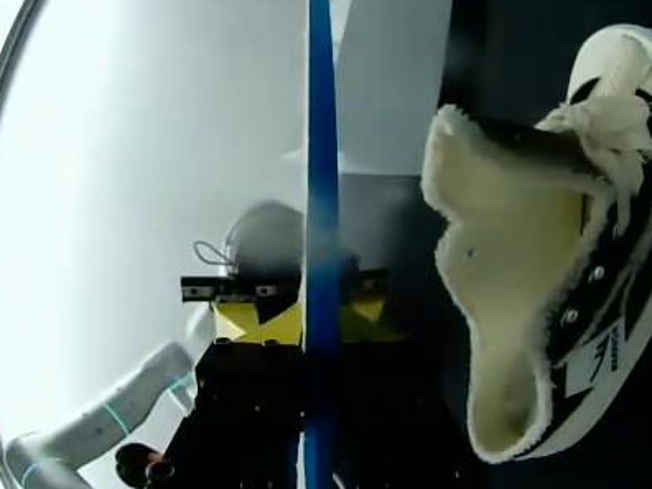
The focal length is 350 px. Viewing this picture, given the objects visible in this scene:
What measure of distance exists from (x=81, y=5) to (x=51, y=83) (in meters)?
0.470

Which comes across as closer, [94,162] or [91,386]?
[94,162]

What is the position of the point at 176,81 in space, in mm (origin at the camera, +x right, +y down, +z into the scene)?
(-712, -745, 1403)

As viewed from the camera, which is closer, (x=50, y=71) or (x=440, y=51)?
(x=440, y=51)

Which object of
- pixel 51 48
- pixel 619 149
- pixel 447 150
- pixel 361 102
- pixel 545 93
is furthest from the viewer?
pixel 51 48

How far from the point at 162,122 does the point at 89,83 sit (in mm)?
481

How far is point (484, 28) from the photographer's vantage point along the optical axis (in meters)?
0.301

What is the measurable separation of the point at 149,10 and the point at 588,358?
1974 millimetres

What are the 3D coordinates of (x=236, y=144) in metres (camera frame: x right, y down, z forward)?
(-0.415, -0.454, 1.516)

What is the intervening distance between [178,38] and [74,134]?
0.710m

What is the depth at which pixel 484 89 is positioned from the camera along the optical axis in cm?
30.3

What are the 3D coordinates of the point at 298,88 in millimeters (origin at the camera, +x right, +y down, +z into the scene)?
(-131, -743, 1541)

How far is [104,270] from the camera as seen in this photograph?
1452 mm

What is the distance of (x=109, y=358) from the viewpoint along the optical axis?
59.20 inches

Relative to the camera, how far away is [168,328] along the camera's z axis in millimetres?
1560

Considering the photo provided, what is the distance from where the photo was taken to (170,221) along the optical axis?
1.499 metres

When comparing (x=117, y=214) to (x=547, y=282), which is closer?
(x=547, y=282)

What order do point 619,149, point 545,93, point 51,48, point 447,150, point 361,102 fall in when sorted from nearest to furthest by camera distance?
point 619,149 < point 447,150 < point 545,93 < point 361,102 < point 51,48

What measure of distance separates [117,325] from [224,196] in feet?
2.853

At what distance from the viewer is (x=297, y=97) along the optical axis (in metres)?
1.548

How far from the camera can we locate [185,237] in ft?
5.006

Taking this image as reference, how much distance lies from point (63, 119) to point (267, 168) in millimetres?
1109

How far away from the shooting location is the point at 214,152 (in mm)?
1500
